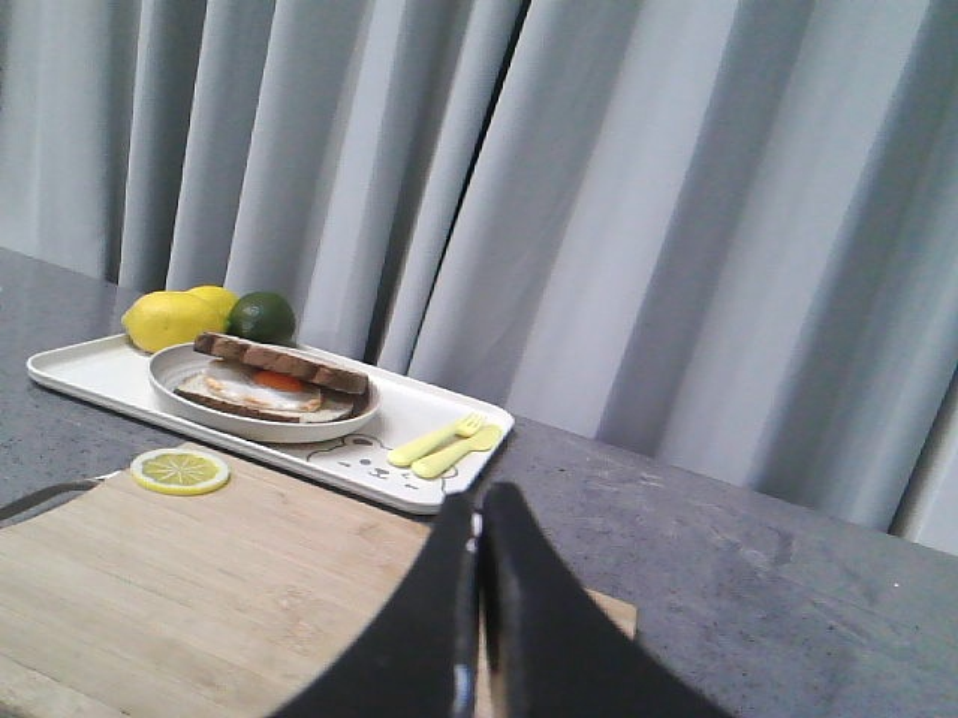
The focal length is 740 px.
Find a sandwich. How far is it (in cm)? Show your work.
Position in the image: (271, 382)
Edge pixels: (204, 369), (365, 402)
Apparent size = √((365 - 204)² + (402 - 369)²) = 164 px
Actual size ≈ 14.0 cm
Distance from the camera = focal length × actual size / apparent size = 740 × 14.0 / 164 = 63.2 cm
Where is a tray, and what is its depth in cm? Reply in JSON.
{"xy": [101, 373], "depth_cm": 64.1}
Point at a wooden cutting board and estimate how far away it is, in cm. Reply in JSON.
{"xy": [151, 605], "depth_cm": 35.4}
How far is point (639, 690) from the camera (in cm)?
6.3
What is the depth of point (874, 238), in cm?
72.8
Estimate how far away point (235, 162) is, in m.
0.898
